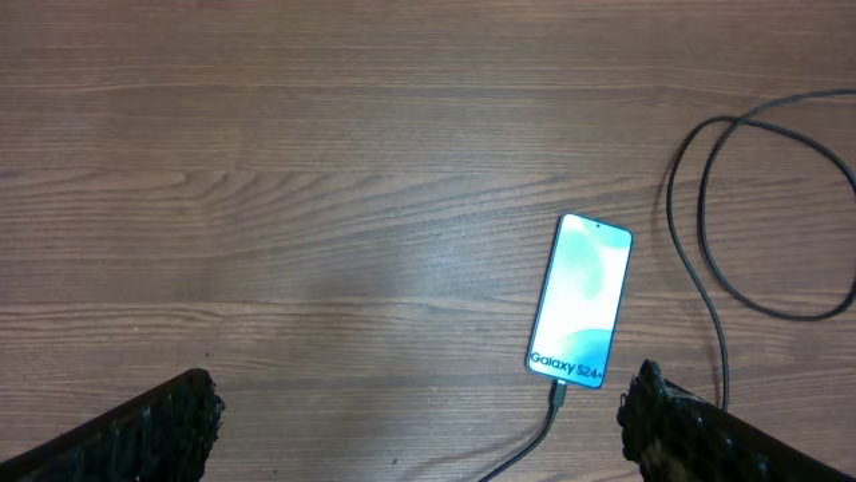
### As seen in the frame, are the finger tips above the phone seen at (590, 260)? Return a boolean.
False

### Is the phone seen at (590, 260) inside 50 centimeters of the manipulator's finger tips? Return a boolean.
True

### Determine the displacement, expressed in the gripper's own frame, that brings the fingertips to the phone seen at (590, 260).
Right by 15.7 centimeters, down by 13.0 centimeters and forward by 30.2 centimeters

